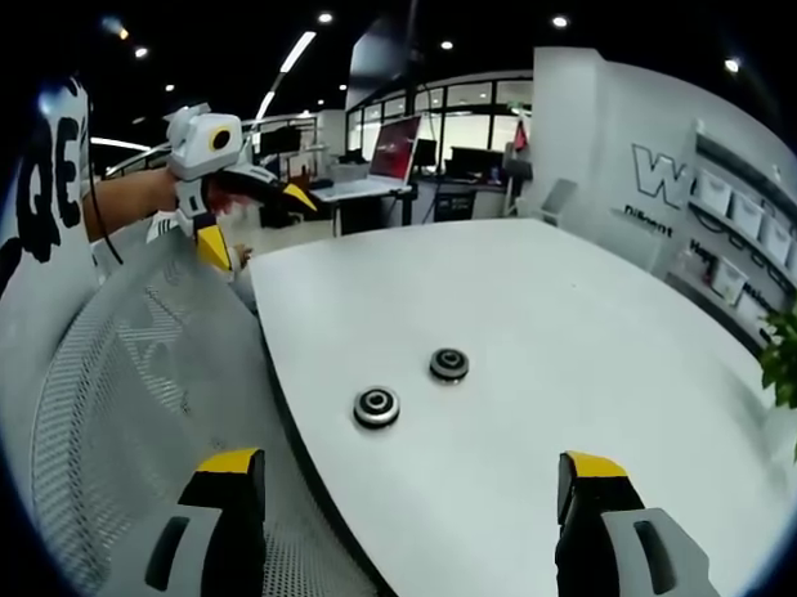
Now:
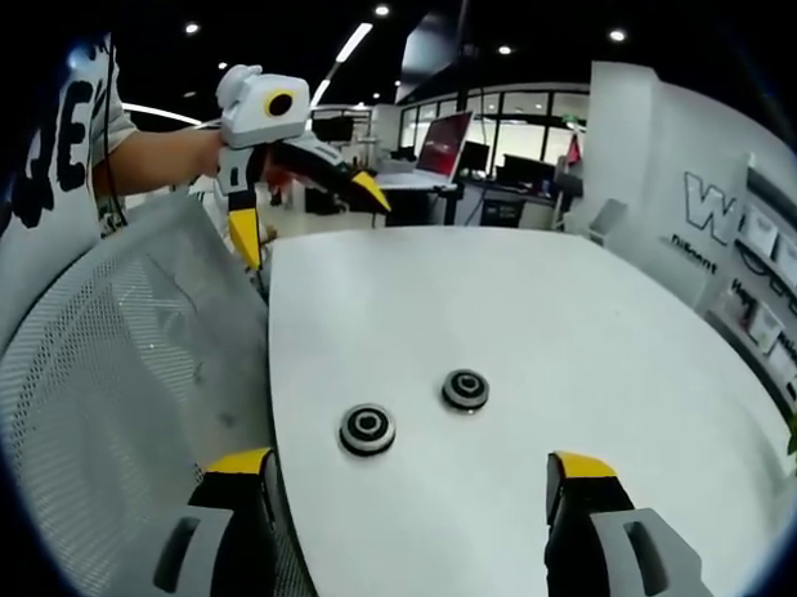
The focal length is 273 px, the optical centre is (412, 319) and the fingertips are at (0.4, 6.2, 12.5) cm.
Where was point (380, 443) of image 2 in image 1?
[388, 416]
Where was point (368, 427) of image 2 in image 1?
[377, 404]
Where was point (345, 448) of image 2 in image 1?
[359, 423]
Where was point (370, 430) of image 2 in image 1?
[379, 406]
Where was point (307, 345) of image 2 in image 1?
[304, 345]
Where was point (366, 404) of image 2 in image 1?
[373, 386]
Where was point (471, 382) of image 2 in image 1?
[453, 357]
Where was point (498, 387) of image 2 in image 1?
[476, 360]
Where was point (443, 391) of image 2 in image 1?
[431, 367]
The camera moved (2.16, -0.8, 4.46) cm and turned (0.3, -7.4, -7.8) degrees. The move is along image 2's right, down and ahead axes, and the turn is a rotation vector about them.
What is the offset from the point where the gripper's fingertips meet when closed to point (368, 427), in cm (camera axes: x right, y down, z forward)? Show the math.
In image 1: (377, 404)
Lens distortion: small
Without the rotation = (377, 404) rotated by (-0.3, 7.4, 7.8) degrees = (401, 402)
Shift in x = 401 − 368 = 33 px
Pixels from centre = 401 − 412 = -11 px
Depth = (focal length × move right − pixels from centre × move ahead) / shift = (273 × 2.16 − (-11) × 4.46) / 33 = (589.68 − (-49.06)) / 33 = 638.74 / 33 = 19.4 cm
Right of the camera ≈ -3.3 cm
Down from the camera ≈ 8.2 cm
Offset = (right, down, depth) − fingertips = (-3.3, 8.2, 19.4) − (0.4, 6.2, 12.5) = (-3.7, 2.0, 6.9) cm
If I closed now, would that point be between the fingertips? no
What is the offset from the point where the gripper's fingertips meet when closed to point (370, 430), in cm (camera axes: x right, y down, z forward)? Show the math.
In image 1: (379, 406)
Lens distortion: small
Without the rotation = (379, 406) rotated by (-0.3, 7.4, 7.8) degrees = (403, 404)
Shift in x = 403 − 370 = 33 px
Pixels from centre = 403 − 412 = -9 px
Depth = (focal length × move right − pixels from centre × move ahead) / shift = (273 × 2.16 − (-9) × 4.46) / 33 = (589.68 − (-40.14)) / 33 = 629.82 / 33 = 19.1 cm
Right of the camera ≈ -3.2 cm
Down from the camera ≈ 8.3 cm
Offset = (right, down, depth) − fingertips = (-3.2, 8.3, 19.1) − (0.4, 6.2, 12.5) = (-3.6, 2.1, 6.6) cm
If I closed now, would that point be between the fingertips? no
